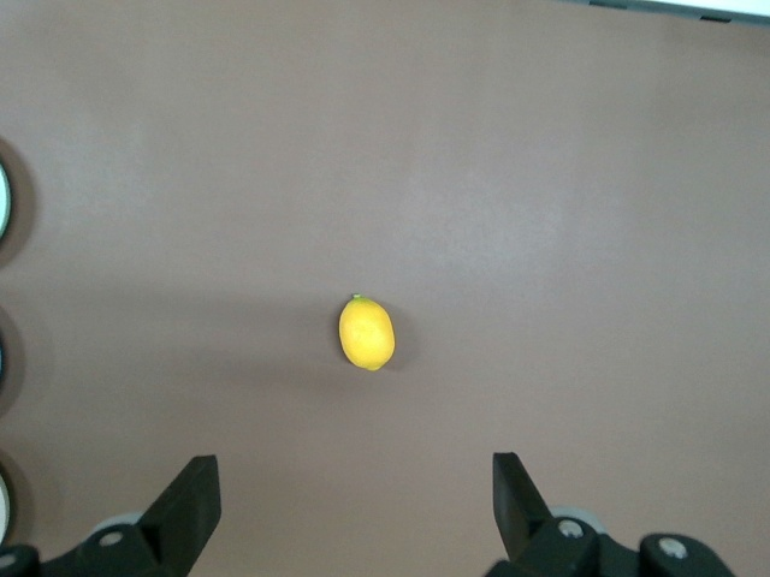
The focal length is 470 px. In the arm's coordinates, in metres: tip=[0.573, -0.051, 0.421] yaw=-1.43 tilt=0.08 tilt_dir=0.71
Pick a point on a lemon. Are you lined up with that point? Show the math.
Lemon: pixel (367, 337)
Spot straight below the gripper: (390, 324)
Gap right in the picture ≈ -0.026 m
Gap up in the picture ≈ -0.012 m
Picture right, in the arm's axes = (cos(yaw), sin(yaw)) = (cos(-1.43), sin(-1.43)) = (0.140, -0.990)
Picture up, in the arm's axes = (-sin(yaw), cos(yaw)) = (0.990, 0.140)
Move = gap right * picture right + gap up * picture up = -0.026 * (0.140, -0.990) + (-0.012) * (0.990, 0.140) = (-0.016, 0.024) m
Target = tip + move = (0.573, -0.051) + (-0.016, 0.024) = (0.557, -0.027) m
Length of the move = sqrt((-0.016)^2 + 0.024^2) = 0.029 m
Lined up (within 0.02 m)? 0.029 >= 0.02, so no
